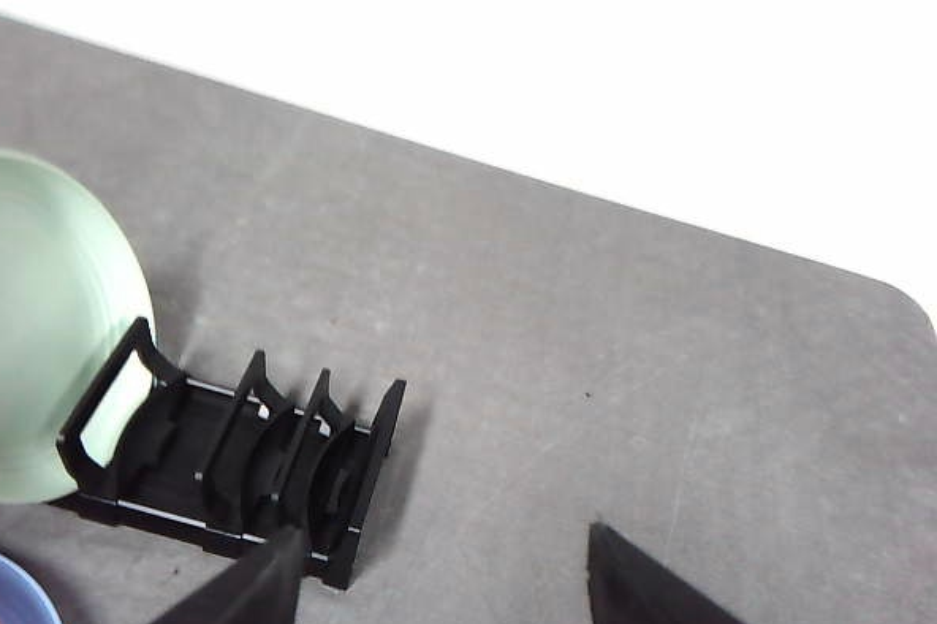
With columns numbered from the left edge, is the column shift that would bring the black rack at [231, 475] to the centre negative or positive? positive
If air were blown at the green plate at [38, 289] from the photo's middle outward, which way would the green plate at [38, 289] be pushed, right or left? left
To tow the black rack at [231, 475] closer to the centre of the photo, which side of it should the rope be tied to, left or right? right
